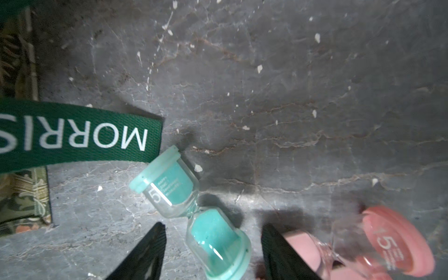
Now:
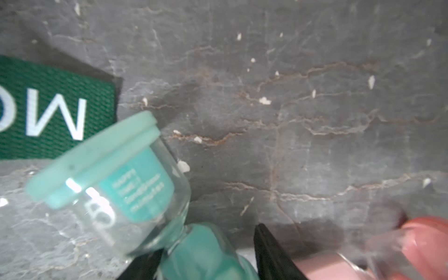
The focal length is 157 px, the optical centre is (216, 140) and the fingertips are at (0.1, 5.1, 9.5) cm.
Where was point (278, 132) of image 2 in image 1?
[256, 146]
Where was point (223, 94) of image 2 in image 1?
[221, 125]
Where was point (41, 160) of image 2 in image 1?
[123, 162]
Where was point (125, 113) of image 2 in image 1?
[166, 137]
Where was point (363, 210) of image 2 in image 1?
[326, 202]
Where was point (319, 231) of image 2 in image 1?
[294, 217]
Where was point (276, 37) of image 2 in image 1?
[249, 92]
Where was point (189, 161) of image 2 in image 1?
[201, 165]
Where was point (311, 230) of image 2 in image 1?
[288, 216]
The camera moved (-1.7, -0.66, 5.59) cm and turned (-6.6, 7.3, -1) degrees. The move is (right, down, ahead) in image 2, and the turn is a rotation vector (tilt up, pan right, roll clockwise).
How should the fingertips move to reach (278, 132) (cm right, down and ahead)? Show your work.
In image 1: (256, 146)
Lens distortion: small
Without the rotation = (256, 146) rotated by (6.6, -7.3, 1) degrees = (235, 128)
Parallax in x = 235 - 278 = -43 px
Pixels from centre = 235 - 216 = 19 px
Depth = (focal length * move right - pixels from centre * move ahead) / parallax = (157 * (-1.7) - 19 * 5.59) / (-43) = (-266.9 - 106.21) / (-43) = -373.11 / (-43) = 8.7 cm
Right of the camera = (x - centre x) * depth / focal length = (278 - 216) * 8.7 / 157 = 3.4 cm
Down from the camera = (y - centre y) * depth / focal length = (132 - 140) * 8.7 / 157 = -0.4 cm
Offset = (right, down, depth) - fingertips = (3.4, -0.4, 8.7) - (0.1, 5.1, 9.5) = (3.3, -5.5, -0.8) cm
Would closing now pinch that exact spot? no
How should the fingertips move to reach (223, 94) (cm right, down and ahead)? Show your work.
In image 1: (221, 125)
Lens distortion: small
Without the rotation = (221, 125) rotated by (6.6, -7.3, 1) degrees = (201, 106)
Parallax in x = 201 - 223 = -22 px
Pixels from centre = 201 - 216 = -15 px
Depth = (focal length * move right - pixels from centre * move ahead) / parallax = (157 * (-1.7) - (-15) * 5.59) / (-22) = (-266.9 - (-83.85)) / (-22) = -183.05 / (-22) = 8.3 cm
Right of the camera = (x - centre x) * depth / focal length = (223 - 216) * 8.3 / 157 = 0.4 cm
Down from the camera = (y - centre y) * depth / focal length = (94 - 140) * 8.3 / 157 = -2.4 cm
Offset = (right, down, depth) - fingertips = (0.4, -2.4, 8.3) - (0.1, 5.1, 9.5) = (0.3, -7.5, -1.2) cm
Would closing now pinch that exact spot? no
